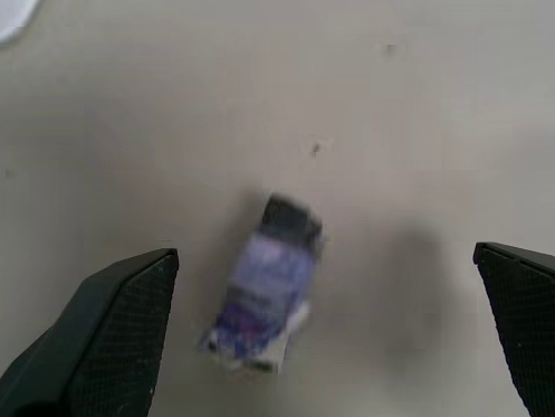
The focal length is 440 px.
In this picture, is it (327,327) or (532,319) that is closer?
(532,319)

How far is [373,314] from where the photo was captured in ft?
0.38

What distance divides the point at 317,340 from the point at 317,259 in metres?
0.02

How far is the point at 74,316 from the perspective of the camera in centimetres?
6.6

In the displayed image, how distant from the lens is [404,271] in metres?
0.12

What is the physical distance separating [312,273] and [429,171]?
0.05 m

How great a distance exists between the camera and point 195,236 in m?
0.12

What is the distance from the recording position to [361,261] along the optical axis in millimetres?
119

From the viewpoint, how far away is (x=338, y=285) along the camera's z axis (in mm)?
117

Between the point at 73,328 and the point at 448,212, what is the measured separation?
0.10m

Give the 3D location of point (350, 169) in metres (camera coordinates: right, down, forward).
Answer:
(0.021, -0.011, 0.129)

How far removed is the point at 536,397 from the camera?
75 mm

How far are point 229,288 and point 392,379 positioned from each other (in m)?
0.05

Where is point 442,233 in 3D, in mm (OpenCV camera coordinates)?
(46, 7, 120)

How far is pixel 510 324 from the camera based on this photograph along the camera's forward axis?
85 millimetres

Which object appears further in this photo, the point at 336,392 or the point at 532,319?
the point at 336,392

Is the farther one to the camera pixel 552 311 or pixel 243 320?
pixel 243 320

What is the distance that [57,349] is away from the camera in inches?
2.39

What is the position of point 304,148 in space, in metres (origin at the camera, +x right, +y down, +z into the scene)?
(0.008, -0.018, 0.133)

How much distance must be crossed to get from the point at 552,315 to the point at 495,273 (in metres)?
0.02

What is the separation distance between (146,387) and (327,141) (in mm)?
84
